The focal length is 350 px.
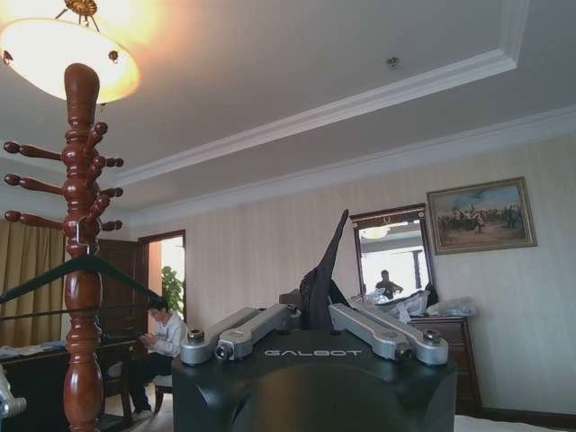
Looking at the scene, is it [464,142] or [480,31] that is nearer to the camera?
[480,31]

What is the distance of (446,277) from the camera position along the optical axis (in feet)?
10.689

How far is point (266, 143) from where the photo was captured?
3.269 metres

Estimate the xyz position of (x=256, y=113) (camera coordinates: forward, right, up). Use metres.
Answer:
(2.985, -0.235, 0.891)

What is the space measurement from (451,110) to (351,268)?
1.748 meters

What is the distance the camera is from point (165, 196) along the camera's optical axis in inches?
184.04

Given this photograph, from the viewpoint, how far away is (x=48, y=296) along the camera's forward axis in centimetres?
467.9

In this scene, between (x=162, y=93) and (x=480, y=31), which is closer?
(x=480, y=31)

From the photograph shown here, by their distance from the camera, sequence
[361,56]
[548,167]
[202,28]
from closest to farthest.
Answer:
[202,28] < [361,56] < [548,167]

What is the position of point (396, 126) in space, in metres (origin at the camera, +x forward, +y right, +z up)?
(3.101, 0.993, 0.817)

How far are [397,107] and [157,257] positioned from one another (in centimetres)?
411.2

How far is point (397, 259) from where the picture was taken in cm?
345.2

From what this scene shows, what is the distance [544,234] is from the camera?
2954mm

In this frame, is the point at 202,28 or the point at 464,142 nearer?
the point at 202,28

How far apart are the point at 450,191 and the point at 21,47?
130.90 inches

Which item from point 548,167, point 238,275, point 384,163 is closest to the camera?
point 548,167

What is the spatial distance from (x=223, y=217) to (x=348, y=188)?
5.611 feet

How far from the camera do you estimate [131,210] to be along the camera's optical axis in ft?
17.194

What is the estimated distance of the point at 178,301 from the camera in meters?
4.891

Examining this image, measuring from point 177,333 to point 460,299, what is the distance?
2.852 metres

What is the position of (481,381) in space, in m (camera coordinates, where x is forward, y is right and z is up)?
(2.995, 1.698, -1.392)

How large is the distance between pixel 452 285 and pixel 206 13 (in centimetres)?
293.8

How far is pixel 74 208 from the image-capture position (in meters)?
0.884
